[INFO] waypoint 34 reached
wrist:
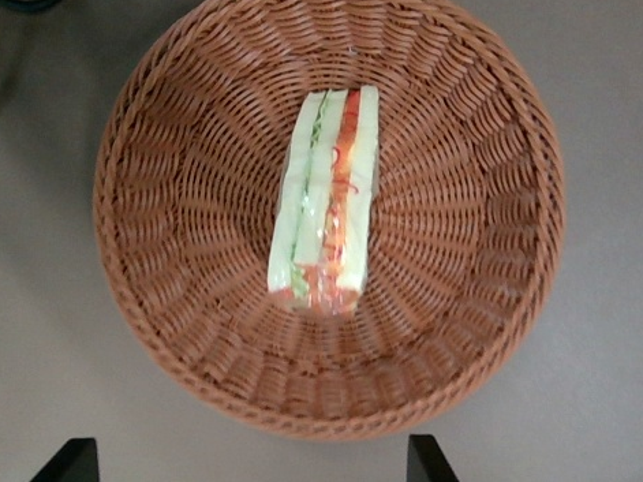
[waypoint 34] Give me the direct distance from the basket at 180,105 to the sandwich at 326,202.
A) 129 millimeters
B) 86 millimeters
A) 129 millimeters
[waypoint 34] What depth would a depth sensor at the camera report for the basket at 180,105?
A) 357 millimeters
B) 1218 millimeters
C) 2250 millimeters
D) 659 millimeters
A) 357 millimeters
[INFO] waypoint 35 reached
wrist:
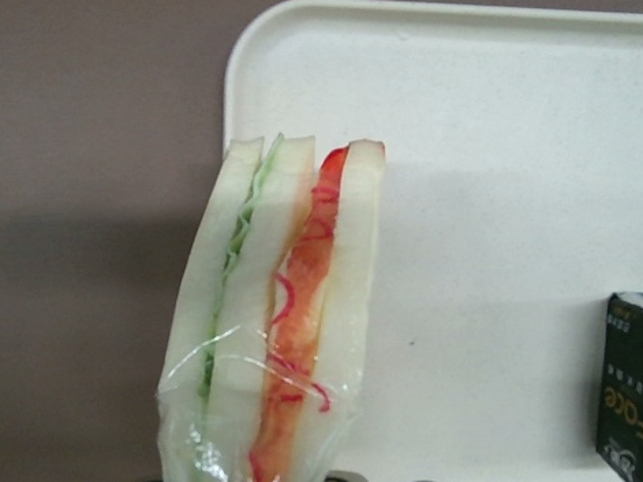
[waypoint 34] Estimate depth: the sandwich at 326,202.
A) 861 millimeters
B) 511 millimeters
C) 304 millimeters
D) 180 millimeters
C) 304 millimeters
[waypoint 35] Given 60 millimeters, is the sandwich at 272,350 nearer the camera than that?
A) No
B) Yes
A) No
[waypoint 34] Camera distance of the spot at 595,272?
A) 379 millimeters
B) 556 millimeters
A) 379 millimeters
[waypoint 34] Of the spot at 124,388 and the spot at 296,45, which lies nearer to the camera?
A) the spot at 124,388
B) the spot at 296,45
B) the spot at 296,45
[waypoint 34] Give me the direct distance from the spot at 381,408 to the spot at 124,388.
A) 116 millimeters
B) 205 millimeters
B) 205 millimeters
